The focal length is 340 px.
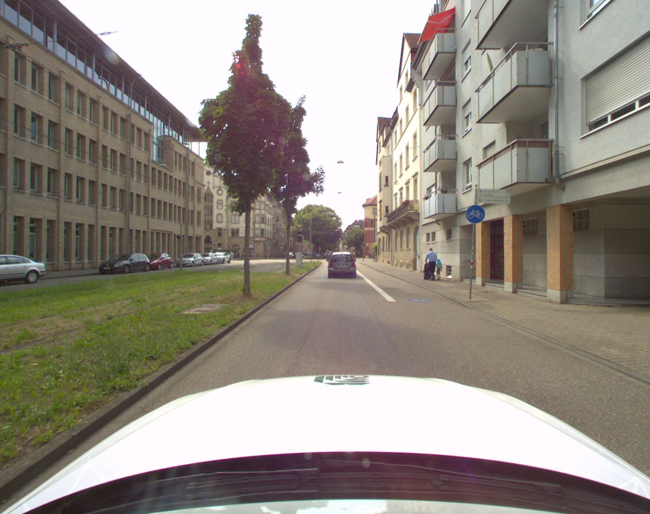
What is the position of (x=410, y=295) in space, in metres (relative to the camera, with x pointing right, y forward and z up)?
(3.05, 11.73, -1.33)

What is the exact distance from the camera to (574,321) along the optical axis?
701 centimetres

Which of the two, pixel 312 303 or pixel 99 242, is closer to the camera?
pixel 312 303

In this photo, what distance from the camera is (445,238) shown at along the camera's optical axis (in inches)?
756

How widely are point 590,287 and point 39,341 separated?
44.0 ft

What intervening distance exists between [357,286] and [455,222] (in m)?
6.98

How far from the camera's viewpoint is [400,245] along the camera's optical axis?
33384 millimetres

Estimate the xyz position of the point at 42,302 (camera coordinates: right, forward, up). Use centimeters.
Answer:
(-783, 967, -125)

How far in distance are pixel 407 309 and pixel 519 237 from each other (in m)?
6.00

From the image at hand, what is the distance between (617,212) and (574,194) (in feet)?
6.08

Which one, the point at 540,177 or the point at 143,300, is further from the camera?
the point at 143,300

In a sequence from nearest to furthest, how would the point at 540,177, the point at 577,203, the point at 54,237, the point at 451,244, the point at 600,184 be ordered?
1. the point at 600,184
2. the point at 540,177
3. the point at 577,203
4. the point at 451,244
5. the point at 54,237

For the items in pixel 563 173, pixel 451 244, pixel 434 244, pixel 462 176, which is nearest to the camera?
pixel 563 173

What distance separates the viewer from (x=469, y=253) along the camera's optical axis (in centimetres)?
1704

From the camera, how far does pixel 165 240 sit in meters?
39.3

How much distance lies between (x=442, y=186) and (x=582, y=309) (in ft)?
42.6

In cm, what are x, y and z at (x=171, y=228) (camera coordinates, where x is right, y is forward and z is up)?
(-1809, 4028, 340)

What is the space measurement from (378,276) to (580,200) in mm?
13815

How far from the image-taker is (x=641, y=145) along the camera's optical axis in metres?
6.71

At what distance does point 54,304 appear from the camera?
364 inches

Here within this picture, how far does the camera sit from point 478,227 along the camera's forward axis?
48.3ft

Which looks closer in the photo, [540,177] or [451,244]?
[540,177]

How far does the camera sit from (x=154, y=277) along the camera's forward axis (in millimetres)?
19229
